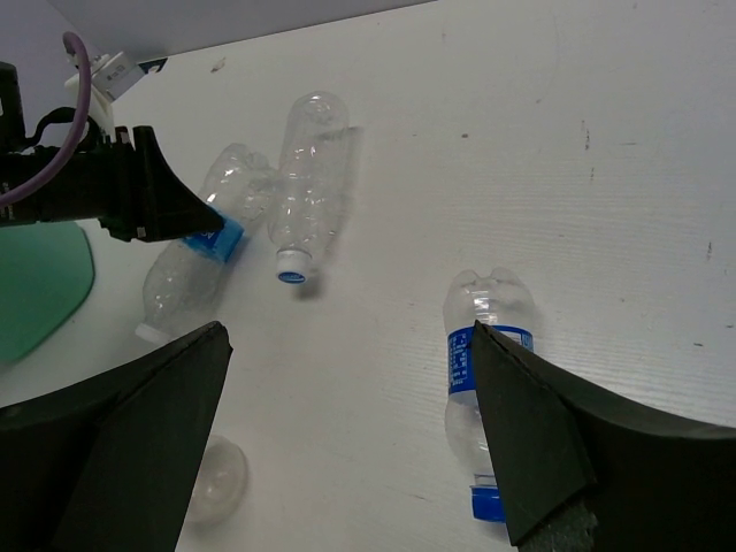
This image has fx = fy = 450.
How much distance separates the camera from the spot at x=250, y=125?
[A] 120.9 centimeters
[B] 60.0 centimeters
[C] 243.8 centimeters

B

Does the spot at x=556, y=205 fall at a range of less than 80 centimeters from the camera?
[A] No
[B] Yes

B

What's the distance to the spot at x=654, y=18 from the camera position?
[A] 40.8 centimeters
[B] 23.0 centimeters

A

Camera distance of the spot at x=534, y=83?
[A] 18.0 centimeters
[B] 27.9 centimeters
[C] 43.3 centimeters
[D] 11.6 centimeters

C

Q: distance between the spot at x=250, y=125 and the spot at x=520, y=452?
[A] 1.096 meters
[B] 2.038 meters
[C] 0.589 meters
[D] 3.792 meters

C

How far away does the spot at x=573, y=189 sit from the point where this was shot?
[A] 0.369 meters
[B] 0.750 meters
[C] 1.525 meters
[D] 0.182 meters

A

